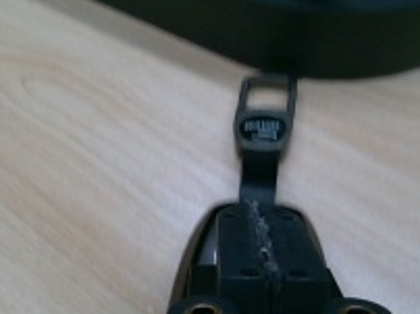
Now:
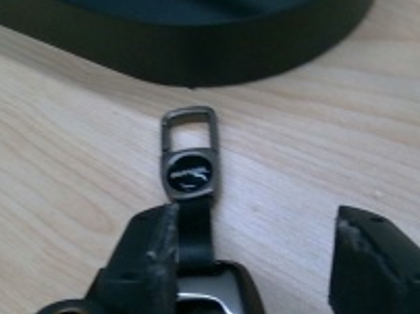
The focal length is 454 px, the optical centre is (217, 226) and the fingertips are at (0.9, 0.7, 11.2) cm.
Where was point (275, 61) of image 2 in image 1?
[385, 62]
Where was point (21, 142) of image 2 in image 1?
[119, 111]
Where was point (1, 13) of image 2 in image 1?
out of view
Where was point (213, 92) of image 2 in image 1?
[320, 85]
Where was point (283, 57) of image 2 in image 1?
[393, 59]
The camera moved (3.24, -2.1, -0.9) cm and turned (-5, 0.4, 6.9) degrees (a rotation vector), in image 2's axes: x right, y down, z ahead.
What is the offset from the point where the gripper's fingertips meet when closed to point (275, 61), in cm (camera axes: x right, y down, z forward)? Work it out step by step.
Same point in image 1: (385, 62)
Lens distortion: small
Without the rotation = (385, 62) rotated by (5, -0.4, -6.9) degrees = (364, -4)
Parallax in x = 364 - 275 = 89 px
Pixels from centre = 364 - 217 = 147 px
Depth = (focal length * move right - pixels from centre * move ahead) / parallax = (454 * 3.24 - 147 * (-0.9)) / 89 = (1470.96 - (-132.3)) / 89 = 1603.26 / 89 = 18.0 cm
Right of the camera = (x - centre x) * depth / focal length = (275 - 217) * 18.0 / 454 = 2.3 cm
Down from the camera = (y - centre y) * depth / focal length = (61 - 226) * 18.0 / 454 = -6.5 cm
From the fingertips = (right, down, depth) - fingertips = (2.3, -6.5, 18.0) - (0.9, 0.7, 11.2) = (1.4, -7.2, 6.8) cm
Would the fingertips close on that exact spot? no
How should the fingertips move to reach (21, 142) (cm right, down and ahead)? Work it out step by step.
Same point in image 1: (119, 111)
Lens distortion: small
Without the rotation = (119, 111) rotated by (5, -0.4, -6.9) degrees = (97, 81)
Parallax in x = 97 - 21 = 76 px
Pixels from centre = 97 - 217 = -120 px
Depth = (focal length * move right - pixels from centre * move ahead) / parallax = (454 * 3.24 - (-120) * (-0.9)) / 76 = (1470.96 - 108) / 76 = 1362.96 / 76 = 17.9 cm
Right of the camera = (x - centre x) * depth / focal length = (21 - 217) * 17.9 / 454 = -7.7 cm
Down from the camera = (y - centre y) * depth / focal length = (142 - 226) * 17.9 / 454 = -3.3 cm
From the fingertips = (right, down, depth) - fingertips = (-7.7, -3.3, 17.9) - (0.9, 0.7, 11.2) = (-8.6, -4.0, 6.7) cm
Would the fingertips close on that exact spot? no
